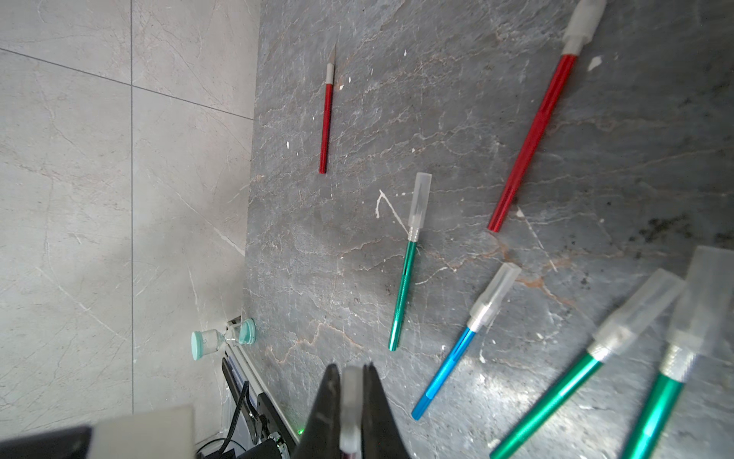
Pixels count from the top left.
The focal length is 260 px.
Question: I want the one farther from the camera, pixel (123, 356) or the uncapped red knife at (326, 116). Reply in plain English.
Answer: Pixel (123, 356), by depth.

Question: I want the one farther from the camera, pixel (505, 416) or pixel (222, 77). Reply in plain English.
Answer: Pixel (222, 77), by depth.

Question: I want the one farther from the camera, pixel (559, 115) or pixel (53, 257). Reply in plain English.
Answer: Pixel (53, 257), by depth.

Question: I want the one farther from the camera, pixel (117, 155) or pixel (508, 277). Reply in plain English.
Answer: Pixel (117, 155), by depth.

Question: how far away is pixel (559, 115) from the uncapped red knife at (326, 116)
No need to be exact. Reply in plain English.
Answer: The distance is about 22 centimetres.

